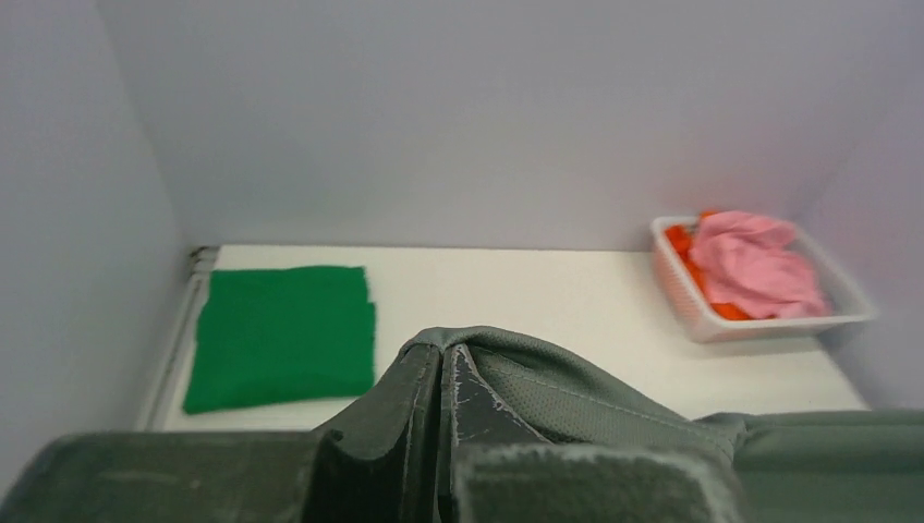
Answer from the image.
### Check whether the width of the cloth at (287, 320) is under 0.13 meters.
no

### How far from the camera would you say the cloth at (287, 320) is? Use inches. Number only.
27.6

